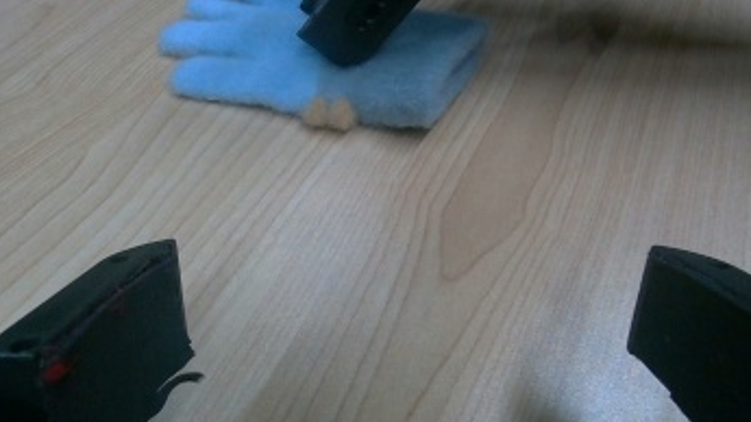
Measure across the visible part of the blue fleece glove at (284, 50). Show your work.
Physical size ≈ 12.3 cm
Endpoints: (169, 27), (464, 86)
Size in the image = √((464 − 169)² + (86 − 27)²) = 301 px
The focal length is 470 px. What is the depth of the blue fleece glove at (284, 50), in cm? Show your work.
Distance from the camera = focal length × physical size ÷ size in the image = 470 × 12.3 ÷ 301 = 19.2 cm
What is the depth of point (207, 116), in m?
0.17
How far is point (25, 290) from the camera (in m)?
0.13
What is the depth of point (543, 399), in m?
0.11
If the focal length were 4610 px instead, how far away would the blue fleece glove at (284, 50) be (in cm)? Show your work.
Distance from the camera = focal length × physical size ÷ size in the image = 4610 × 12.3 ÷ 301 = 188.4 cm
